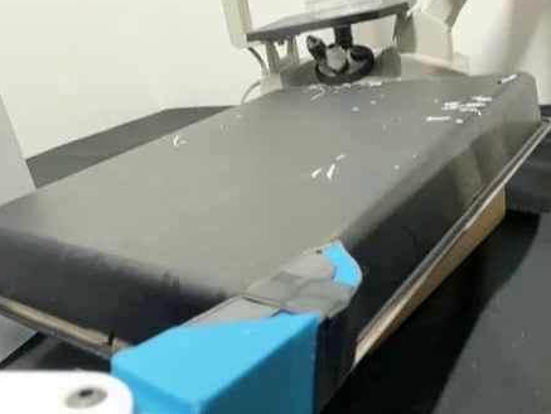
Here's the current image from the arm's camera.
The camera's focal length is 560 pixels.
What depth would a depth sensor at the camera report for point (73,67)? Give it in centimetres.
Answer: Close to 112.6 centimetres.
how far away is point (220,150) from the camera in this shot
Give it in centimetres.
Answer: About 40.1 centimetres.
Is it point (193,213) or point (436,112) that's farther from the camera?
Answer: Point (436,112), it's more distant.
Distance of point (440,193) from camera < 20 centimetres? Write 1 for yes and 0 for no.
Answer: 0
Say which is nearer to the lens: point (510,95) or point (54,11).
Answer: That would be point (510,95).
Give an estimate of the distance between point (436,112) and point (220,150). Give it in centimetres.
Answer: The distance is about 15.2 centimetres.
How far apart are point (73,67) and point (54,11) in real space, point to point? Give it in centimetres.
Answer: Best guess: 10.8 centimetres.
Can you estimate how far point (440,193) is from point (193,213)? Give it in centimetres.
Answer: Roughly 13.4 centimetres in a straight line.
